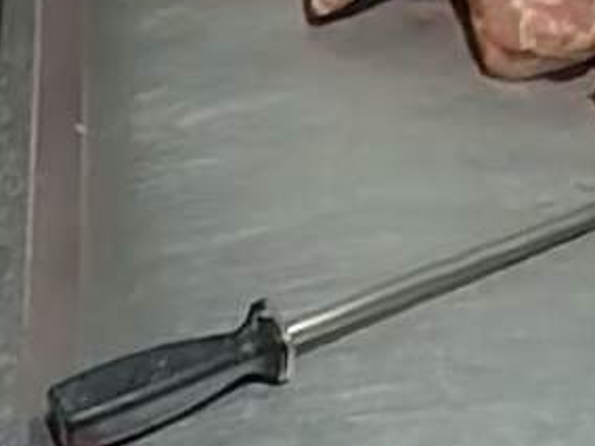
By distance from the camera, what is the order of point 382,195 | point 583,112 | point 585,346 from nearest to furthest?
point 585,346 → point 382,195 → point 583,112

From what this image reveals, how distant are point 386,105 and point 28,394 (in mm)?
306

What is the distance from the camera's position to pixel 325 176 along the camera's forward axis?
75.5cm

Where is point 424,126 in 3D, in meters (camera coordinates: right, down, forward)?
(0.080, -0.061, 0.792)

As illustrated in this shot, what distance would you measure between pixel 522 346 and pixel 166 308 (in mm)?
196

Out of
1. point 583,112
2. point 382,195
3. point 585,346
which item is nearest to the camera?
point 585,346

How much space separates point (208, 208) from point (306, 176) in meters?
0.063

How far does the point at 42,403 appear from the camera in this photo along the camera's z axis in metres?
0.619

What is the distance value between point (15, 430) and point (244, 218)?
191 mm

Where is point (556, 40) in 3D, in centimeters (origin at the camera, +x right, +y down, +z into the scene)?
(16.7, -11.8, 80.9)

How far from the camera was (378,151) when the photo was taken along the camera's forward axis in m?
0.773

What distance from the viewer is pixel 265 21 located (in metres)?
0.862

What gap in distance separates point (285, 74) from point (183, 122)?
83 mm

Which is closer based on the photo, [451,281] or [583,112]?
[451,281]

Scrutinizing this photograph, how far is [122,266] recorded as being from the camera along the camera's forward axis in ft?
2.319

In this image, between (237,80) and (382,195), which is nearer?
(382,195)

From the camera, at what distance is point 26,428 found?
0.613 metres

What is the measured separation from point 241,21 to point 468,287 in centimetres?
27.3

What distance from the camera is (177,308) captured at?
69.1cm

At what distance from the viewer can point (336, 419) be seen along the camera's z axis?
2.093 feet

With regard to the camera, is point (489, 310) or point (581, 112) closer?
point (489, 310)

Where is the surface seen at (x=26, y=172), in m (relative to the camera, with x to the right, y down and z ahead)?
(-0.153, -0.028, 0.723)

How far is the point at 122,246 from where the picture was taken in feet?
2.346
